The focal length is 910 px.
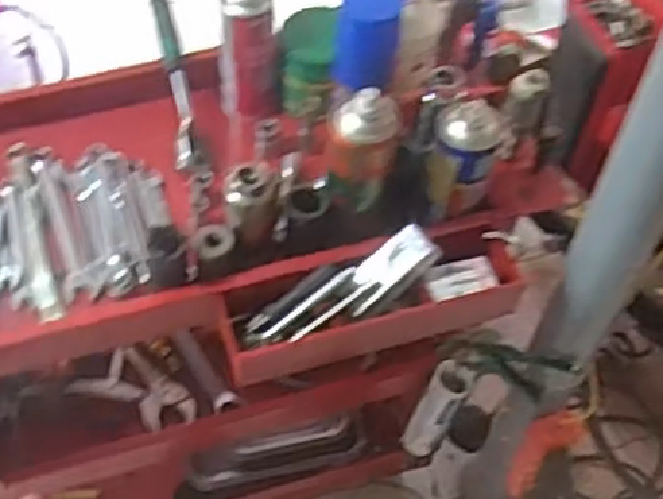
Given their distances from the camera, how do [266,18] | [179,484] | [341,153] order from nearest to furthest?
[341,153] < [266,18] < [179,484]

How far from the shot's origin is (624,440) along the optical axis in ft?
5.181

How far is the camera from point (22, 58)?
176.2 centimetres

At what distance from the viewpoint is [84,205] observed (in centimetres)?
97.9

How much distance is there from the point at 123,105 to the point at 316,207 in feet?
0.982

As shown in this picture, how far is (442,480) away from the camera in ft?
4.857

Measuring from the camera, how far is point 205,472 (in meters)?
1.390

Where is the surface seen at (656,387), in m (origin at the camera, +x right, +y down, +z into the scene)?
(0.550, 0.235, 1.599)

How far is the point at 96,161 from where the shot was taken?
101.5 centimetres

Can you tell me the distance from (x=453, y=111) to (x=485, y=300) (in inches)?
7.44

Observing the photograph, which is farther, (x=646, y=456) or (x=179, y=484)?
(x=646, y=456)

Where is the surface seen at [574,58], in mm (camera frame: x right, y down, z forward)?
(378, -298, 1459)

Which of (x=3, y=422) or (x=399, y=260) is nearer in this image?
(x=399, y=260)

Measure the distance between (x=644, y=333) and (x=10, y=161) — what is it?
910mm

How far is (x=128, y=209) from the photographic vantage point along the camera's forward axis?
3.216 ft

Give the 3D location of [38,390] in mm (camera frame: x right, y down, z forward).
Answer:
(-380, 183, 1149)

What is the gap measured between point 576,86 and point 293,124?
0.623m

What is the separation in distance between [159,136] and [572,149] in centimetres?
73.8

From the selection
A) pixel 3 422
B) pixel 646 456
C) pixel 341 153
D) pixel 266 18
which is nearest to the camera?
pixel 341 153

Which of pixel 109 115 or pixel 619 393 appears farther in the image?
pixel 619 393

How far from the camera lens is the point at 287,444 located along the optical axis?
1.422m

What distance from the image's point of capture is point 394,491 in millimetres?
1453

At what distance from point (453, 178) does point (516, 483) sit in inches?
21.72
